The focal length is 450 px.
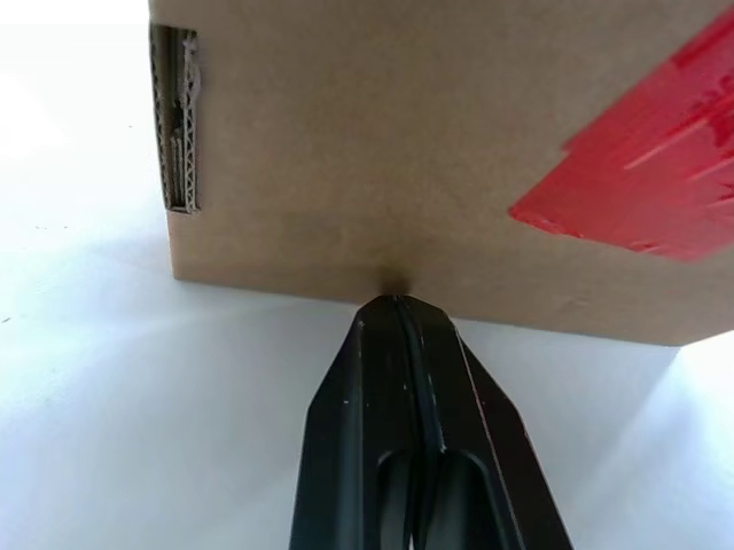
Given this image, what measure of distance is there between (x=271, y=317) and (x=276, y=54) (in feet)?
0.19

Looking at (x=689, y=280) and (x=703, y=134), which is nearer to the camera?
(x=703, y=134)

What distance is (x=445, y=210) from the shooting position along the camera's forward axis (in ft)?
0.23

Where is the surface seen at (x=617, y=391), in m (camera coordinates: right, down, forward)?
(0.069, 0.031, 0.121)

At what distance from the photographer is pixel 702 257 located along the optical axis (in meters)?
0.08

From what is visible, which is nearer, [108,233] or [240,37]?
[240,37]

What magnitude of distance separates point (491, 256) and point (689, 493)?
8.9cm

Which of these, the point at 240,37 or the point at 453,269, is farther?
the point at 453,269

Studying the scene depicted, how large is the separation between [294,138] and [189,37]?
0.02m

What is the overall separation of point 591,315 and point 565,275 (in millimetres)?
28

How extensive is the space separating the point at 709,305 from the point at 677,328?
0.02 meters

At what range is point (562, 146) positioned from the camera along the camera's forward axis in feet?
0.20

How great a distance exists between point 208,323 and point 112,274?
2.3cm

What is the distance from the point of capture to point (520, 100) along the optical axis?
5.5cm

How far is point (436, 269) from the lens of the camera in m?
0.09

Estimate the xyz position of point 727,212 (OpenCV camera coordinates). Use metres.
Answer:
(0.057, -0.010, 0.070)

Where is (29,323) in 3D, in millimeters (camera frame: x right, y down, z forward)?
(-67, 9, 89)

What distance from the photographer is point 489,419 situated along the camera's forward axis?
61 mm

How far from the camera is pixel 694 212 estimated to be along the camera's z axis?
70 millimetres

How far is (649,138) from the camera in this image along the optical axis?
0.06m

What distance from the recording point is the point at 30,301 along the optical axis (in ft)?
0.30
